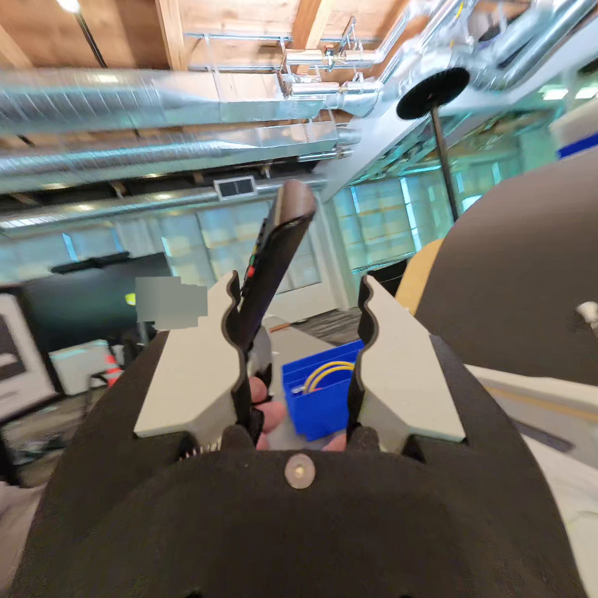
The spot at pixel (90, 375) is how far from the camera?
about 3.352 m
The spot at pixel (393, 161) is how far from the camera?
about 4.963 m
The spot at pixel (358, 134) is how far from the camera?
about 3.716 m
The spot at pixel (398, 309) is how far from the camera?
about 0.103 m
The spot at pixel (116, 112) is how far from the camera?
about 2.234 m
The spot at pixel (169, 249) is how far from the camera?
about 4.851 m
